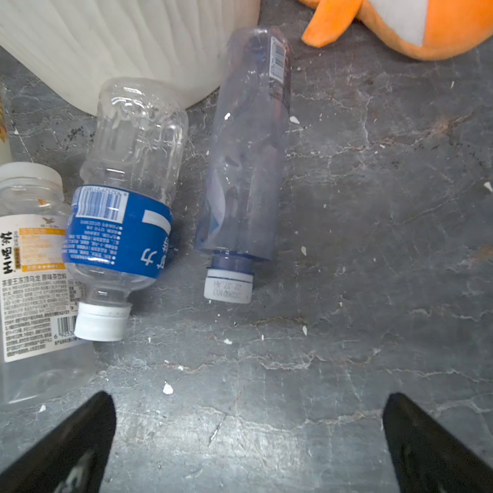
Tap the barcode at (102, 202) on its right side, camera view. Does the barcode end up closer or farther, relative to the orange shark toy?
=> farther
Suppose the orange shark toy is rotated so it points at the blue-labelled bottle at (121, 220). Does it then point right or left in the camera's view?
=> left
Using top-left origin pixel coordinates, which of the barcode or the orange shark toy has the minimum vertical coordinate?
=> the orange shark toy
